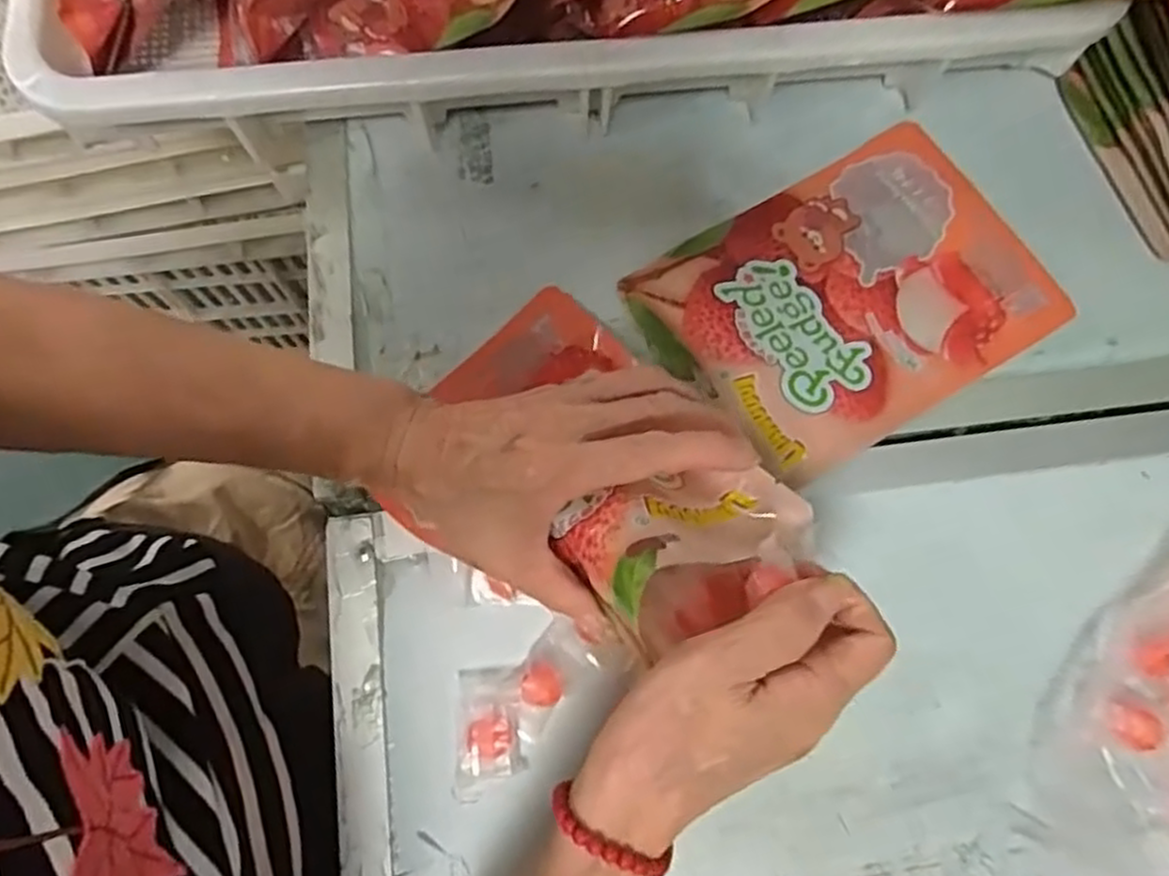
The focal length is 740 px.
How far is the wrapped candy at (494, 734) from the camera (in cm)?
35.7
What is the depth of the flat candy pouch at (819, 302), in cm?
42.2
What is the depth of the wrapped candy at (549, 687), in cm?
36.5
